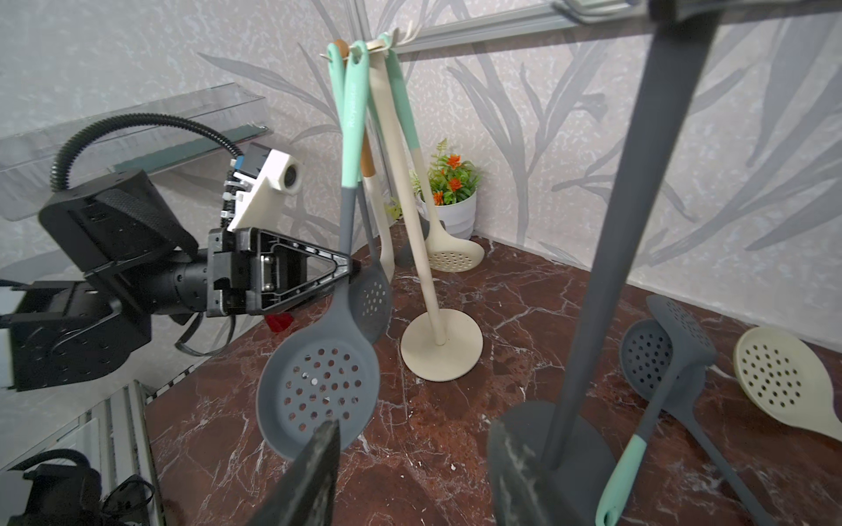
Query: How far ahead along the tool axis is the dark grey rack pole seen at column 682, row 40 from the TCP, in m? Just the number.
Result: 0.069
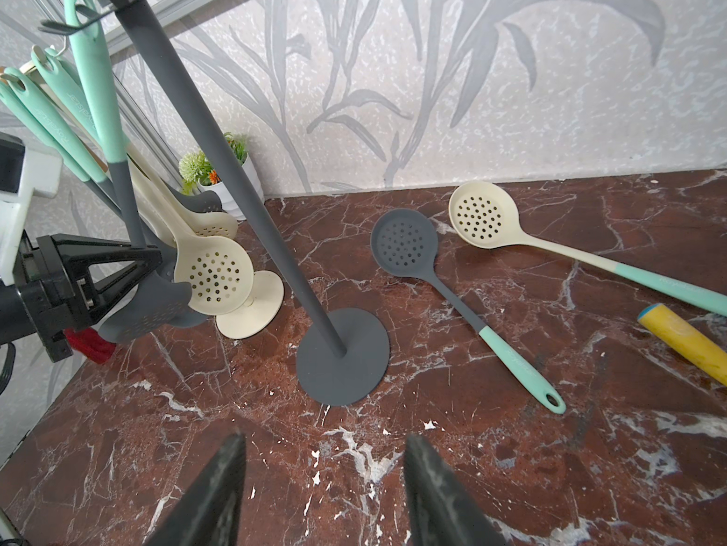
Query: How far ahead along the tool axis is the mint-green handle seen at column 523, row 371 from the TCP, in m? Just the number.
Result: 0.200
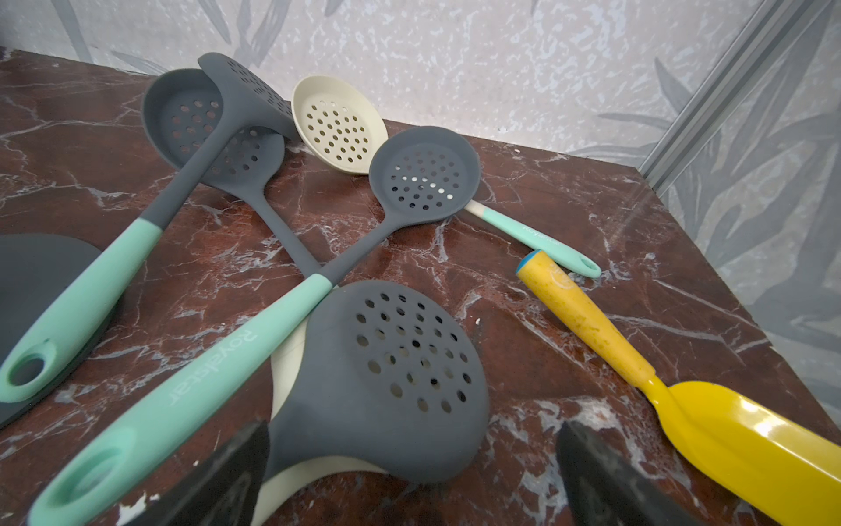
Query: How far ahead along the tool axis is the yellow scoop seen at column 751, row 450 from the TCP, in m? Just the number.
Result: 0.040
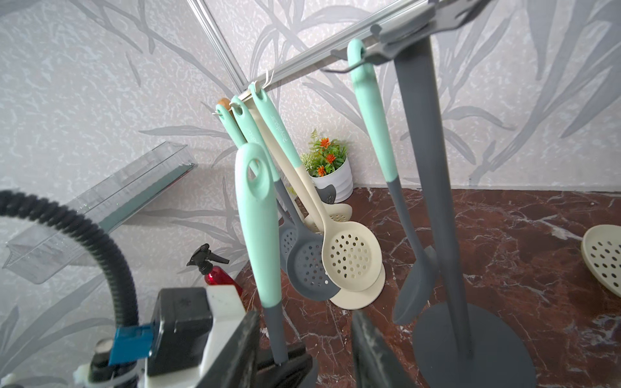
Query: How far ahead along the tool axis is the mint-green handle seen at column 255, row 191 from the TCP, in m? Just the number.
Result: 0.034
